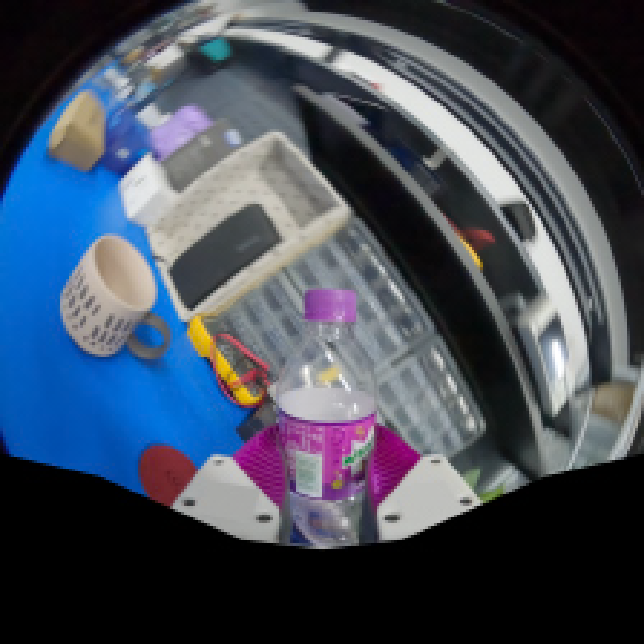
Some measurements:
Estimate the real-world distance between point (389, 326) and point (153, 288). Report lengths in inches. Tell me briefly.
roughly 15.5 inches

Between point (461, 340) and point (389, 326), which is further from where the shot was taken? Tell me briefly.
Point (461, 340) is the more distant one.

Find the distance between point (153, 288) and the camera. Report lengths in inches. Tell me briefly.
I'd estimate 8.6 inches.

